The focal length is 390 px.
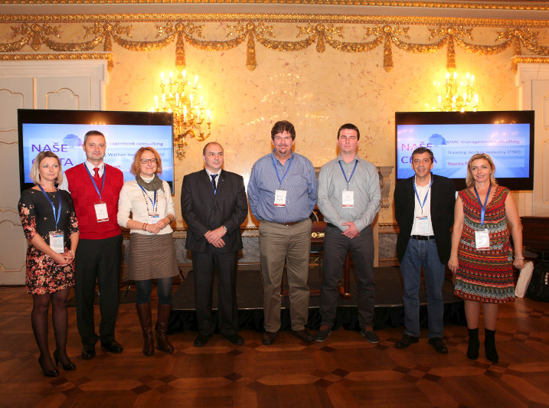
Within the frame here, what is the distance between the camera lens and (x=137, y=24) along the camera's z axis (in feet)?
17.4

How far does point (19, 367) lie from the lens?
2.79 m

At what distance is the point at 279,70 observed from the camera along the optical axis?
5395 mm

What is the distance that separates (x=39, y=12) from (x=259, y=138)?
330 centimetres

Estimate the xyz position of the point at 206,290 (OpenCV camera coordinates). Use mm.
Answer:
(-543, 689, 3125)

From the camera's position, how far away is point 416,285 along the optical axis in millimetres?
3049

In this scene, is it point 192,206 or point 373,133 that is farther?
point 373,133

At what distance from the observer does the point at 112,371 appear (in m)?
2.70

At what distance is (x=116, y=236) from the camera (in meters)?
2.94

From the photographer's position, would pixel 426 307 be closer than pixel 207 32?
Yes

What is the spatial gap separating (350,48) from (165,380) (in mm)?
4699

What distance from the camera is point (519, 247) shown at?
8.98 ft

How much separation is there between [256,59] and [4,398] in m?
4.58

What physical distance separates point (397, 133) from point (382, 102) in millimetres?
598

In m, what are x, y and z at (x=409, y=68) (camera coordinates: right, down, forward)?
(1.89, -1.90, 5.50)

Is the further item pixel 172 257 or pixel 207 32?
pixel 207 32

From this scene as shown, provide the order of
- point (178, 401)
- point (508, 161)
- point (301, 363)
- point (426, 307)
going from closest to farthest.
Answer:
point (178, 401)
point (301, 363)
point (426, 307)
point (508, 161)

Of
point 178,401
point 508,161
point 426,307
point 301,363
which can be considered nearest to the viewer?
point 178,401

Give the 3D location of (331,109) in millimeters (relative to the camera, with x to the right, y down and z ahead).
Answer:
(787, -1318, 5449)

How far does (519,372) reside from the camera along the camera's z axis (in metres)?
2.63

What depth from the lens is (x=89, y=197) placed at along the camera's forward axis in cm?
285

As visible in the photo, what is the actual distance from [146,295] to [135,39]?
3910 millimetres

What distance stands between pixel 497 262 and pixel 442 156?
288 cm
